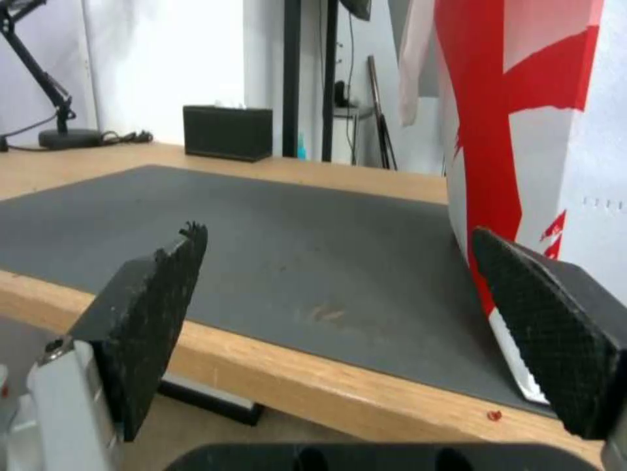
Input: Which object has the greater depth, the point at 363,57 or the point at 145,129?
Output: point at 363,57
Input: depth from camera for the point at 211,59
Answer in m. Roughly is fine.
Output: 0.91
Input: How far is the point at 363,57 from the point at 251,190 (m)? Roughly is fine.
Output: 2.56
Input: Could you estimate how far the point at 243,48 is from the camera (m)? Roughly is fine.
Output: 0.89
Input: Can you see whether the point at 251,190 or the point at 396,351 is farther from the camera?
Output: point at 251,190
Input: Tell me the distance between the point at 243,48 and the point at 462,115. Answer in m. Roughly is fine.
Output: 0.78
Input: How much distance separates the camera from the point at 462,115 (m)? Roughly is fine.
Output: 0.25
Input: what is distance between the point at 396,351 and the point at 145,129
Answer in m. Roughly is fine.
Output: 1.04
